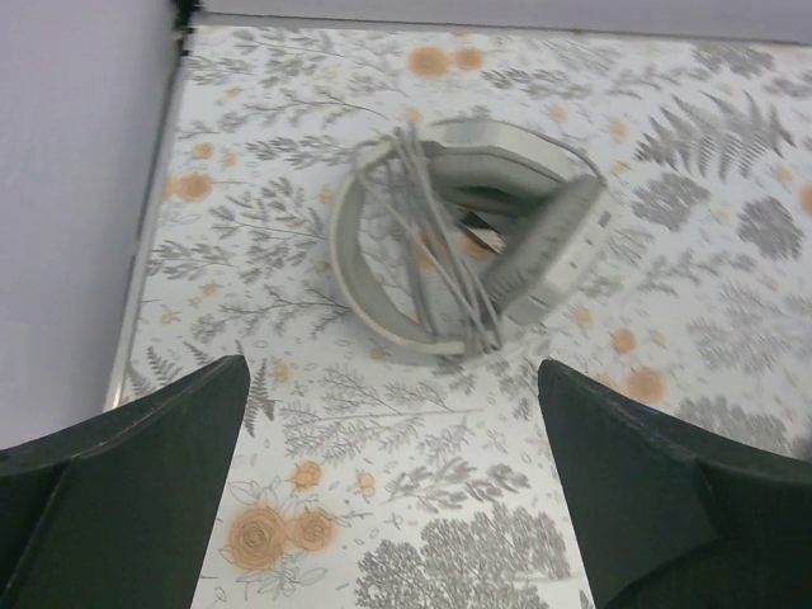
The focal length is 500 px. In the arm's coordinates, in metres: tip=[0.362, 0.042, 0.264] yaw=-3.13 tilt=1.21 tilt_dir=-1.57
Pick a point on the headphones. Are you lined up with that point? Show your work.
Headphones: pixel (486, 165)
Where the gripper would land if it went straight down: (386, 437)
Offset right in the image ≈ 0.069 m
Offset up in the image ≈ 0.181 m
Image right, in the arm's axes = (cos(yaw), sin(yaw)) = (cos(-3.13), sin(-3.13)) = (-1.000, -0.012)
Image up, in the arm's axes = (-sin(yaw), cos(yaw)) = (0.012, -1.000)
Move = offset right × image right + offset up × image up = 0.069 × (-1.000, -0.012) + 0.181 × (0.012, -1.000) = (-0.067, -0.182) m
Target = tip + move = (0.362, 0.042) + (-0.067, -0.182) = (0.295, -0.140) m
Distance to move = √((-0.067)² + (-0.182)²) = 0.194 m
Lined up (within 0.02 m)? 0.194 ≥ 0.02, so no
